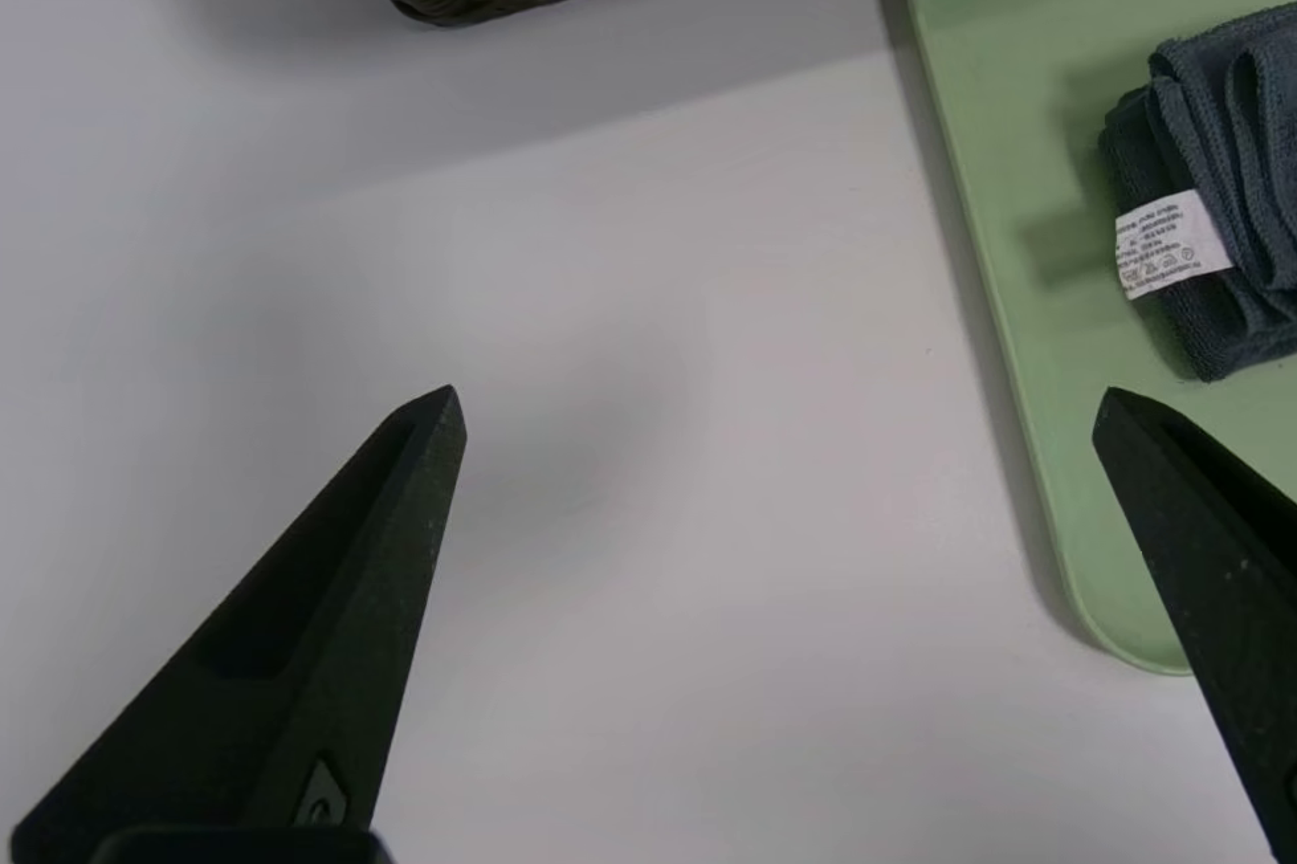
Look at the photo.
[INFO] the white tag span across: 3.0 cm
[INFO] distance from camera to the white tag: 25.0 cm
